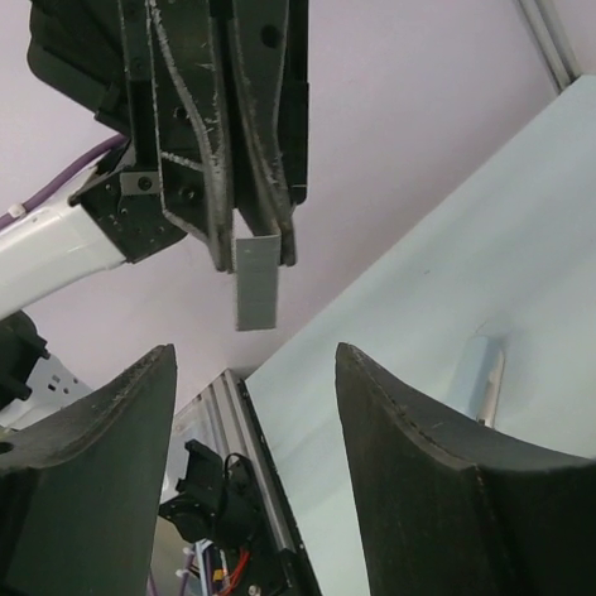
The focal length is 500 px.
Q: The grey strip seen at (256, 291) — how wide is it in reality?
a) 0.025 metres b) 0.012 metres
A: b
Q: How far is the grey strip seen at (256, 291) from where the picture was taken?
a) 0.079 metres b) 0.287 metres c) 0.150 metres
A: c
